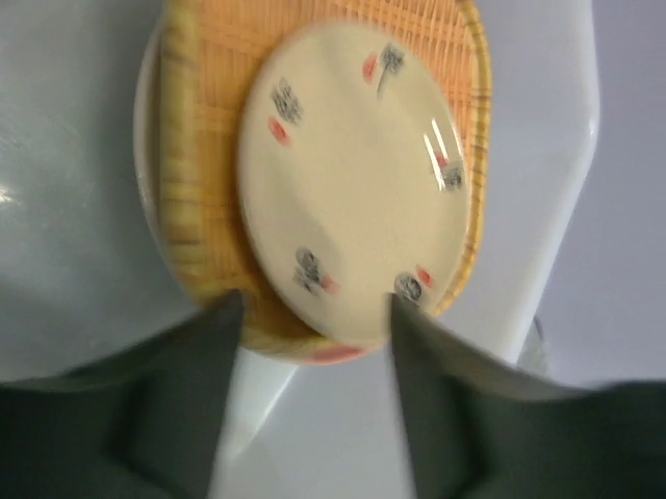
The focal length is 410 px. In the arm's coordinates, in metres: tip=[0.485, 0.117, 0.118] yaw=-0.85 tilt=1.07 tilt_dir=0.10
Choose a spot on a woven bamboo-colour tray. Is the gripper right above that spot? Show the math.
Woven bamboo-colour tray: pixel (223, 38)
Going straight down, the gripper lands at: (297, 296)
Gap right in the image ≈ -0.024 m
Gap up in the image ≈ 0.091 m
Image right, in the arm's axes = (cos(yaw), sin(yaw)) = (cos(-0.85), sin(-0.85)) = (0.660, -0.751)
Image up, in the arm's axes = (-sin(yaw), cos(yaw)) = (0.751, 0.660)
Move = gap right × image right + gap up × image up = -0.024 × (0.660, -0.751) + 0.091 × (0.751, 0.660) = (0.053, 0.078) m
Goal = tip + move = (0.485, 0.117) + (0.053, 0.078) = (0.538, 0.195) m
Distance to move = √(0.053² + 0.078²) = 0.094 m
Lined up (within 0.02 m)? 0.094 ≥ 0.02, so no
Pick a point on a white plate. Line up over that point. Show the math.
White plate: pixel (352, 177)
Going straight down, the gripper lands at: (297, 296)
Gap right in the image ≈ 0.037 m
Gap up in the image ≈ 0.048 m
Image right, in the arm's axes = (cos(yaw), sin(yaw)) = (cos(-0.85), sin(-0.85)) = (0.660, -0.751)
Image up, in the arm's axes = (-sin(yaw), cos(yaw)) = (0.751, 0.660)
Move = gap right × image right + gap up × image up = 0.037 × (0.660, -0.751) + 0.048 × (0.751, 0.660) = (0.060, 0.004) m
Goal = tip + move = (0.485, 0.117) + (0.060, 0.004) = (0.545, 0.121) m
Distance to move = √(0.060² + 0.004²) = 0.060 m
Lined up already (within 0.02 m)? 0.060 ≥ 0.02, so no
